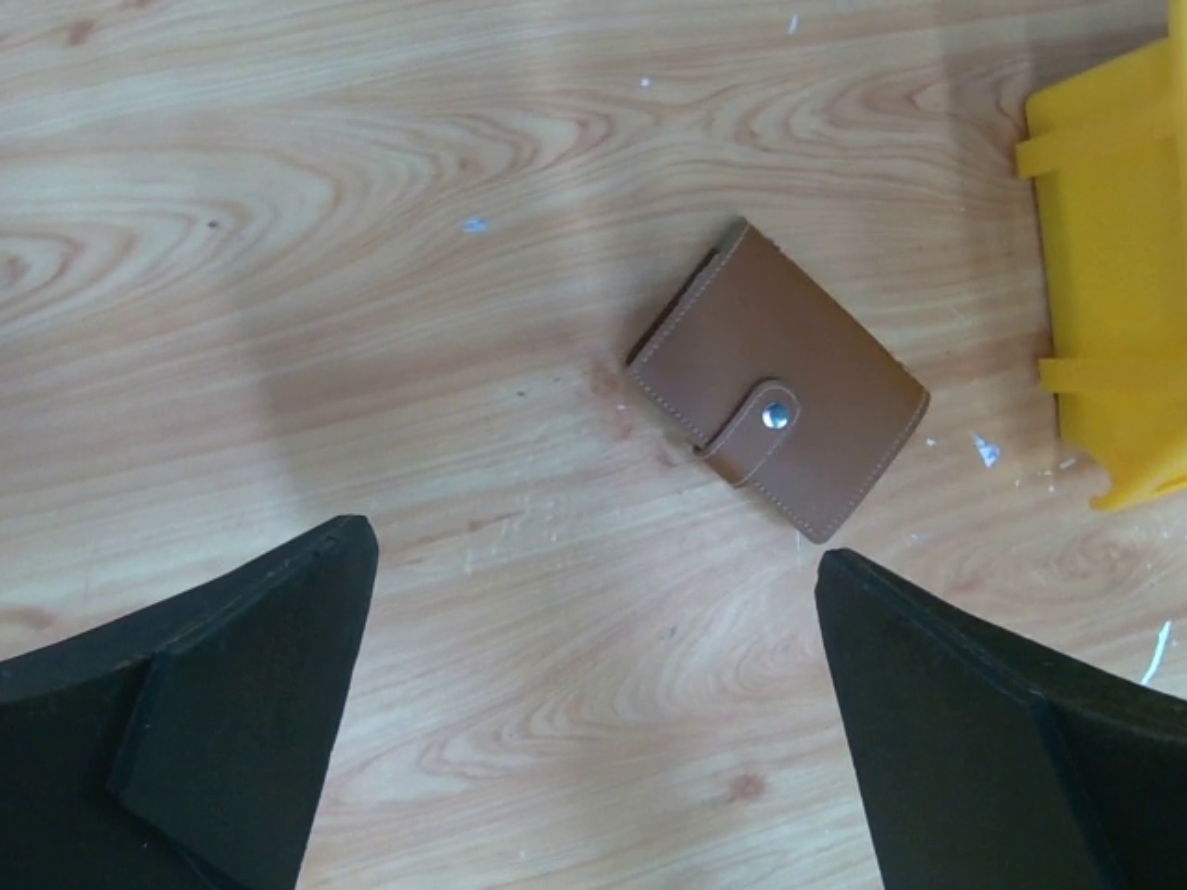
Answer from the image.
Operator: Is the yellow bin located at [1186, 408] closer to the image's left edge than to its right edge?
Robot: No
Operator: Which half, bottom or top, does the yellow bin located at [1186, 408] occupy after the frame is given a three-quarter turn clockwise?
Robot: Top
